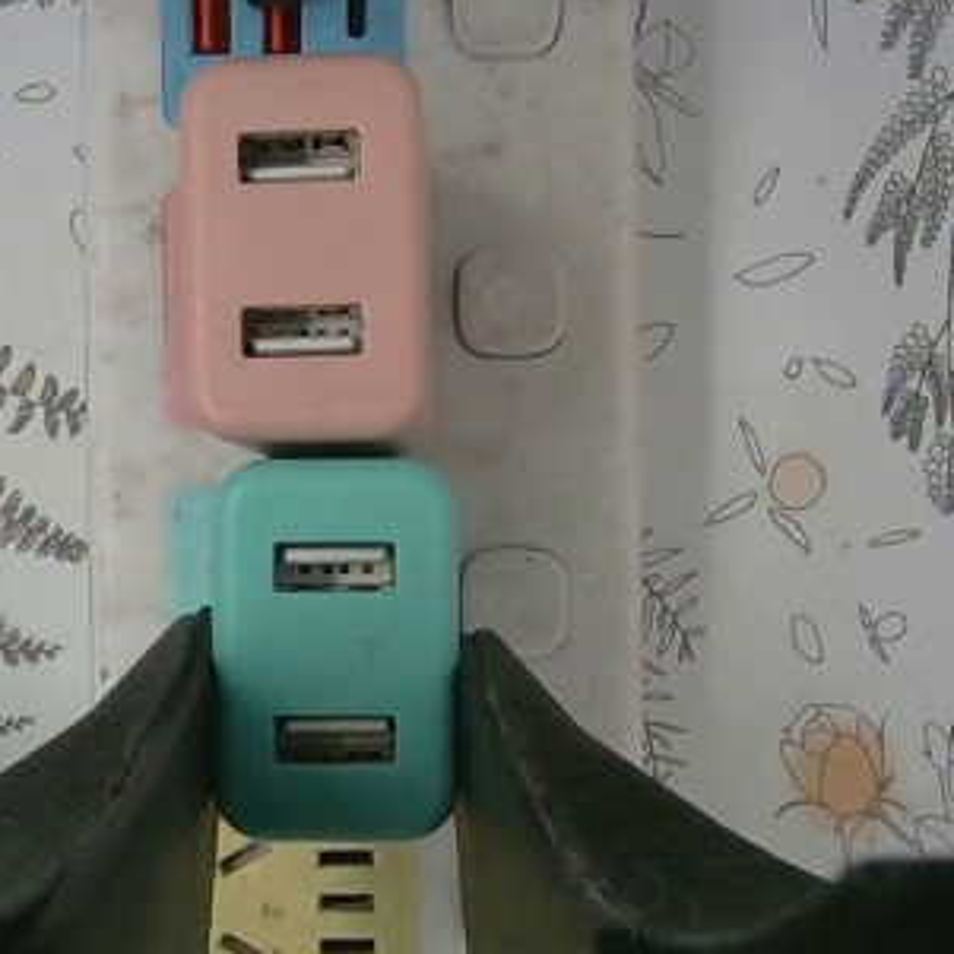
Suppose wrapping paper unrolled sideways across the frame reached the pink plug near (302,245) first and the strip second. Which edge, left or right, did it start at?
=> left
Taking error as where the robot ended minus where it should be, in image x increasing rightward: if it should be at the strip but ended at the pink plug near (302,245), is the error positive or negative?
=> negative
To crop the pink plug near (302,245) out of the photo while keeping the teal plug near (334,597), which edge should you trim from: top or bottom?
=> top
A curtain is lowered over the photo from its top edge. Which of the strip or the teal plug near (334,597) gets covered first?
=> the strip
